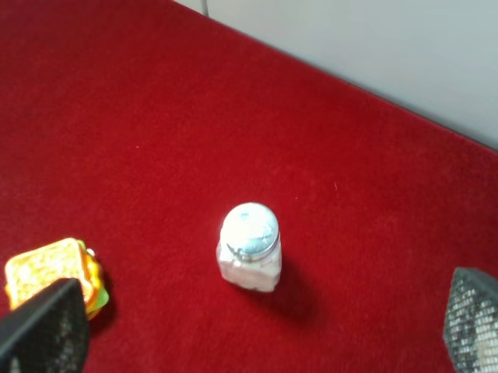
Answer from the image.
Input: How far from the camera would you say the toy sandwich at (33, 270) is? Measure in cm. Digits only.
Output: 30.0
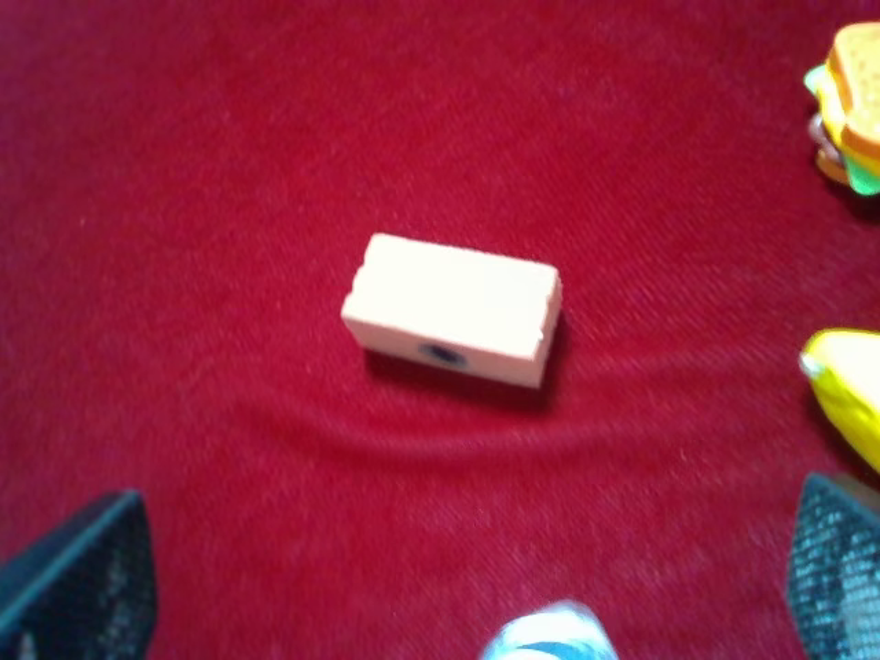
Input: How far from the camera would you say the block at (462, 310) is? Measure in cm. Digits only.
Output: 25.1
